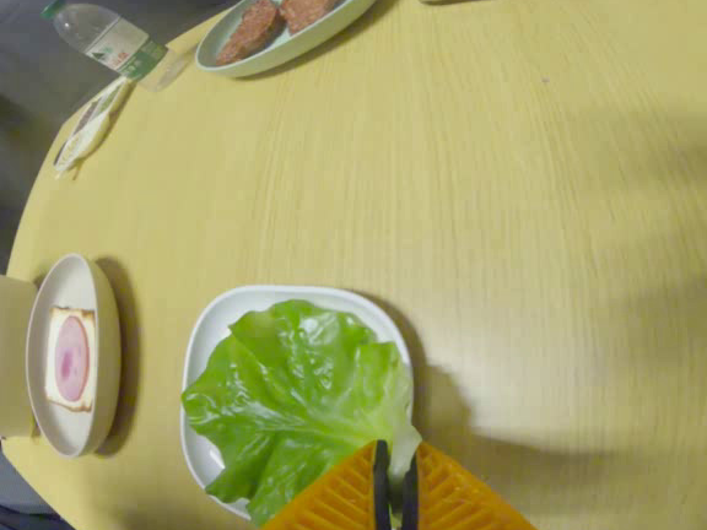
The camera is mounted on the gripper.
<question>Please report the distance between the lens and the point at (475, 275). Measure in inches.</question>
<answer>That's 7.0 in.</answer>
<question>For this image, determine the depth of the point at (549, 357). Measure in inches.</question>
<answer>Depth: 6.0 in.</answer>
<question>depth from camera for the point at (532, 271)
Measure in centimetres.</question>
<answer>Somewhere near 16.7 cm.</answer>
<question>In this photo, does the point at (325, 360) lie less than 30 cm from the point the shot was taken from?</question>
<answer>yep</answer>
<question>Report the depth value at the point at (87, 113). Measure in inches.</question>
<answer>Depth: 20.8 in.</answer>
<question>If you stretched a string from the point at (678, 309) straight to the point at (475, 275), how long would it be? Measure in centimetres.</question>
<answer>They're about 9.6 cm apart.</answer>
